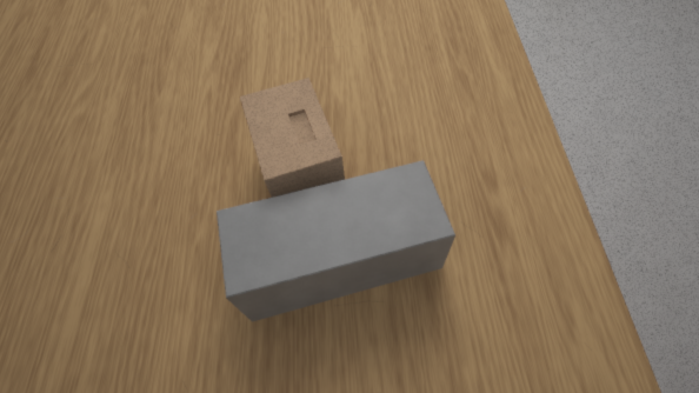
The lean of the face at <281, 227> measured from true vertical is 90°.
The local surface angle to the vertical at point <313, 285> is 0°.
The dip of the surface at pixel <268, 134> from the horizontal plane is 0°.
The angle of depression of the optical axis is 60°.
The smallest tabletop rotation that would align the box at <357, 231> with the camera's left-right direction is 14°.
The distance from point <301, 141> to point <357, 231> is 8 centimeters.
